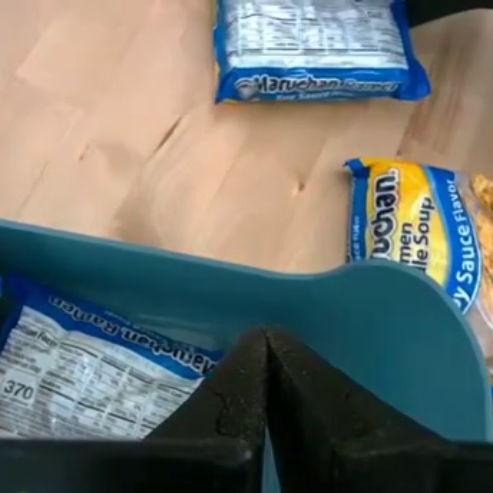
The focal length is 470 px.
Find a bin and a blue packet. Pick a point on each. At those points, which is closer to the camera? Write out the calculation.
Bin: at (374, 316), depth ≈ 19.4 cm
Blue packet: at (304, 50), depth ≈ 28.5 cm
Depths: 19.4 < 28.5
Closer: bin
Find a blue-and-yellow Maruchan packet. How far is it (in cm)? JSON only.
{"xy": [432, 222], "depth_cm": 26.5}
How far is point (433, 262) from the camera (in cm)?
26.2
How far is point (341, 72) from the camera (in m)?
0.28
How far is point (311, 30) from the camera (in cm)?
29.1
